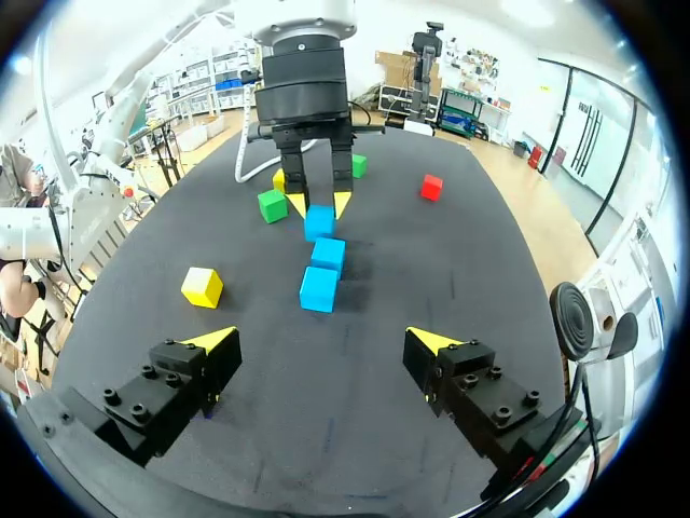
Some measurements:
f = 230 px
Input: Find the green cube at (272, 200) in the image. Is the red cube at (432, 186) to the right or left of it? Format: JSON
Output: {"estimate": "right"}
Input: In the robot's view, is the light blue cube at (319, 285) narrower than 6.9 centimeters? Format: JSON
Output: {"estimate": true}
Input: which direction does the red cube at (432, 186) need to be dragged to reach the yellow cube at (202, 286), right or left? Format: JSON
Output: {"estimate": "left"}
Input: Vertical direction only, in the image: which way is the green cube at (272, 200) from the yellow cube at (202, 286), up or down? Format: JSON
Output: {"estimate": "up"}
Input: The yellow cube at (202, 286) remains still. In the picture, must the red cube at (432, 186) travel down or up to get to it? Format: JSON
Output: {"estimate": "down"}
